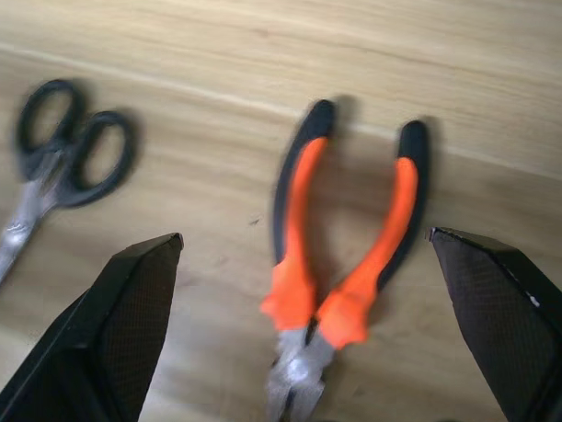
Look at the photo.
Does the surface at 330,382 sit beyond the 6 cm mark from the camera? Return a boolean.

True

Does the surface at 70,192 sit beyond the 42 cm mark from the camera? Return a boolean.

False

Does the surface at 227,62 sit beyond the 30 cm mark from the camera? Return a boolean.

False

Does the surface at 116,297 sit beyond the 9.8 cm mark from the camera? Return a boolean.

False

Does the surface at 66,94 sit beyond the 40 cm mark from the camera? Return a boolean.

False

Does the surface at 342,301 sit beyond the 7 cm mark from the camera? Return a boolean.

True

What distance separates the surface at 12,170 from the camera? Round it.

19 cm

